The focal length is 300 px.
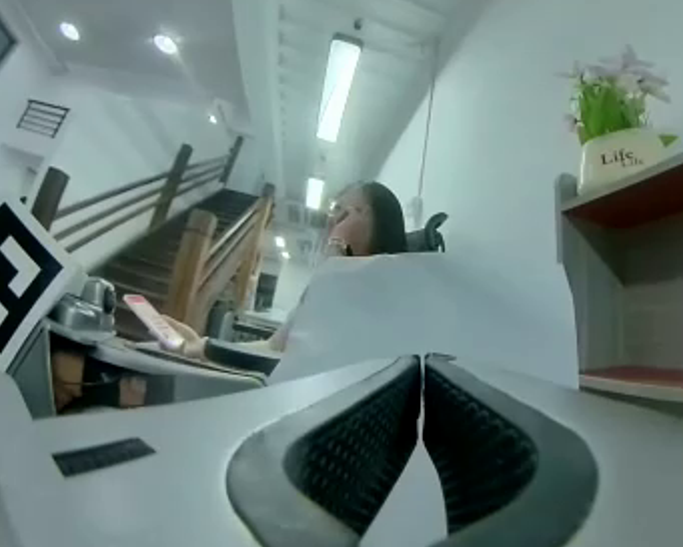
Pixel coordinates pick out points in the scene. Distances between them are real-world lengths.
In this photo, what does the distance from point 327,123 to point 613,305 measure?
95.50 inches

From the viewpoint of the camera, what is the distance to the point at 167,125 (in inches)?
140.44

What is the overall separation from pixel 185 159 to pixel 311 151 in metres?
1.618

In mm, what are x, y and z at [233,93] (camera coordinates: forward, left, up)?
(2894, 1246, 1822)

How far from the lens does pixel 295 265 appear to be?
146.86 inches

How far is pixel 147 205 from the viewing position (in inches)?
135.27

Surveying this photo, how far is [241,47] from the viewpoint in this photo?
1.844 meters

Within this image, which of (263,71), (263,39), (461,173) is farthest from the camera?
(263,71)

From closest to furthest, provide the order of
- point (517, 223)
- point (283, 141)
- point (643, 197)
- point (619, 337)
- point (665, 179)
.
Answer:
point (665, 179) < point (643, 197) < point (619, 337) < point (517, 223) < point (283, 141)

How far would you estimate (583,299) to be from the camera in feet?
1.026

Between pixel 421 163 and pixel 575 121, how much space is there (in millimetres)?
1211

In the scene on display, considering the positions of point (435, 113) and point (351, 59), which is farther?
point (351, 59)

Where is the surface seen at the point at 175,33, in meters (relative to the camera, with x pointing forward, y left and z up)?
(2.168, 1.660, 2.011)

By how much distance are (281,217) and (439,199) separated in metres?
2.915

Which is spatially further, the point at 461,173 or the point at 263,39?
the point at 263,39

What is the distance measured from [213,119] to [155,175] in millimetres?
970

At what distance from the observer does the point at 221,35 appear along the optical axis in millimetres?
2123

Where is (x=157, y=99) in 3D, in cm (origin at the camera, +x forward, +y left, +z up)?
(317.0, 234.0, 191.4)

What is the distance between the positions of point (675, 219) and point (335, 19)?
7.404 ft

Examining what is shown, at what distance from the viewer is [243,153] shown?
3769 mm

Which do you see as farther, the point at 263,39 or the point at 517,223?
the point at 263,39

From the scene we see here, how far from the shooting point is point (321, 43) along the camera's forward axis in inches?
74.43

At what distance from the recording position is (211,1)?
178.8cm
